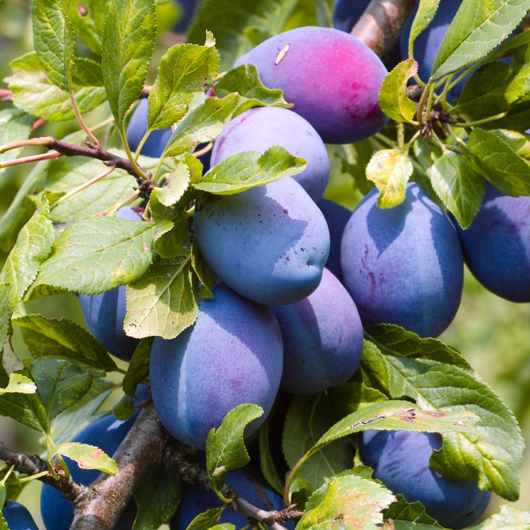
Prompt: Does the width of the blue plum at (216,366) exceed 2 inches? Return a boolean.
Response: False

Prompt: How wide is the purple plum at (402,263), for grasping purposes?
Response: Roughly 1.6 inches.

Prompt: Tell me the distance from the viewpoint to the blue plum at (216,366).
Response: Roughly 12.9 inches.

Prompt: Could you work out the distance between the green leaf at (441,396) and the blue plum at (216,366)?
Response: Roughly 3.2 inches.

